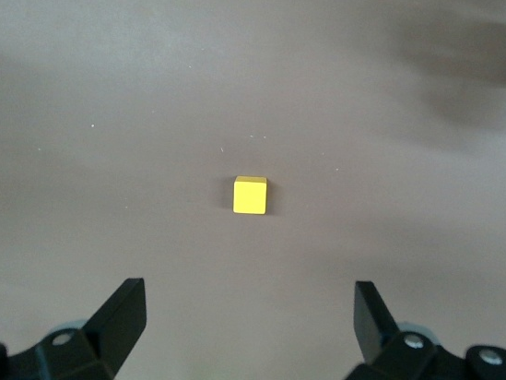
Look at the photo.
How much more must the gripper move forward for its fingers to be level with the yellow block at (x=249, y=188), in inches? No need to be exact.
About 15 in.

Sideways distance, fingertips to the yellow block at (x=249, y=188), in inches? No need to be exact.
From here, 1 in to the left.

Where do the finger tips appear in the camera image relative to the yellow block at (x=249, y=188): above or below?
In the camera image, the finger tips are below the yellow block at (x=249, y=188).

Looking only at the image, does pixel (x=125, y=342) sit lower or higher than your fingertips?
Pixel (x=125, y=342) is lower in the image.

